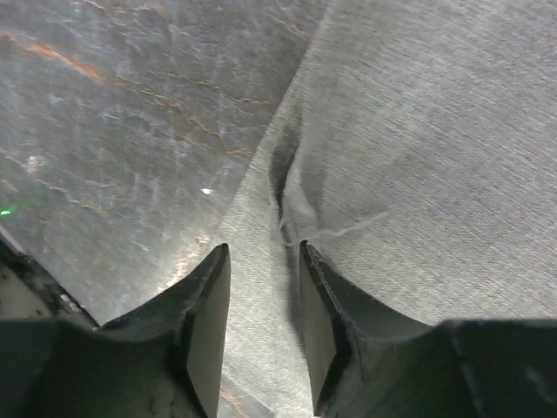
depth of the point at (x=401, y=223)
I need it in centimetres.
15.1 centimetres
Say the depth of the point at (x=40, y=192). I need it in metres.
0.246 metres
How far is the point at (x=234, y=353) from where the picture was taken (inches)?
8.8 inches
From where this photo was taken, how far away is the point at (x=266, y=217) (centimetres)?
17.6 centimetres
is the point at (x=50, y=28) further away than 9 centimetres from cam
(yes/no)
Yes
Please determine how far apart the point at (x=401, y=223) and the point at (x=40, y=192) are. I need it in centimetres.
23.0 centimetres
